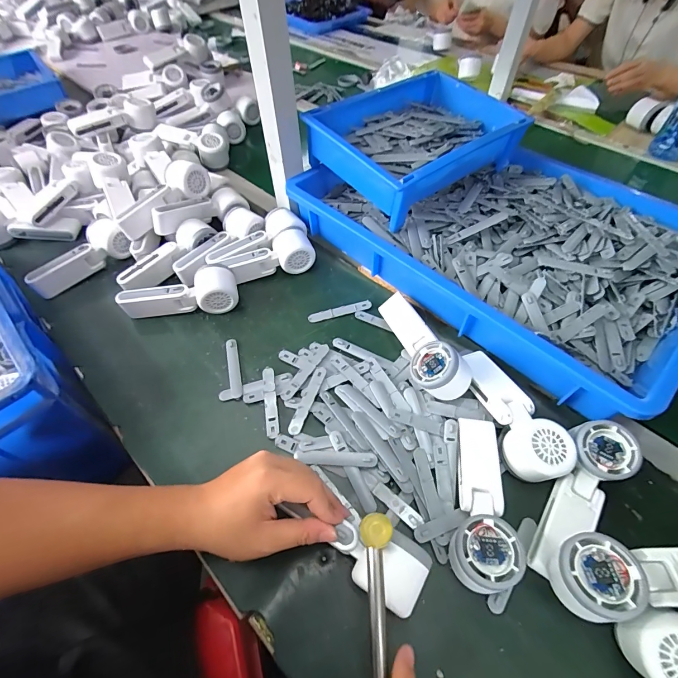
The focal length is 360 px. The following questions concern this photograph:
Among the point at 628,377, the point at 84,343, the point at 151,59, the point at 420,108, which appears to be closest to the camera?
the point at 628,377

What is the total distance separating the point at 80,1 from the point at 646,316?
193.8cm

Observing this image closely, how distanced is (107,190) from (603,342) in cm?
80.4

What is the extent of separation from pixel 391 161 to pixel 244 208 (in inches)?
10.18

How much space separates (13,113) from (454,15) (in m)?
1.373

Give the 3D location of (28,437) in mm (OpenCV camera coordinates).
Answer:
(-359, 113, 415)

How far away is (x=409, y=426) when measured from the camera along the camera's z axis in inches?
16.77

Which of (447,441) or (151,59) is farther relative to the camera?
(151,59)

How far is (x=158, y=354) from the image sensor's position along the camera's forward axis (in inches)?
20.51

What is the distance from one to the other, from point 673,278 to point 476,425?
34.4cm

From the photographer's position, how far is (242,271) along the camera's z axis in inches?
22.41

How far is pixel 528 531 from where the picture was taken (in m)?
0.369

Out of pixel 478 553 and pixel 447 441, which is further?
pixel 447 441

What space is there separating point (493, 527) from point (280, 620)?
8.58 inches

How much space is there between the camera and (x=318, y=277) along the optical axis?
1.957ft

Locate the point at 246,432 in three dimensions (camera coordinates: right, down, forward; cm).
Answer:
(-11.3, 11.4, 43.9)

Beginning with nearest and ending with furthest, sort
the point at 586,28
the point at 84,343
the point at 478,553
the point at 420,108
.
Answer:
the point at 478,553 → the point at 84,343 → the point at 420,108 → the point at 586,28

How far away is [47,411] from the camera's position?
0.418m

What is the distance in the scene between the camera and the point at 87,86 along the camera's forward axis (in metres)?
1.095

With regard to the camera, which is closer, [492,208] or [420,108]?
[492,208]

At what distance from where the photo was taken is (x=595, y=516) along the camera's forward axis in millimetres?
354

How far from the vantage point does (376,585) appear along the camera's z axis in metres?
0.287

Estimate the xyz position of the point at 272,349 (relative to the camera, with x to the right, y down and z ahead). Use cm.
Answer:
(-9.5, 1.5, 51.2)
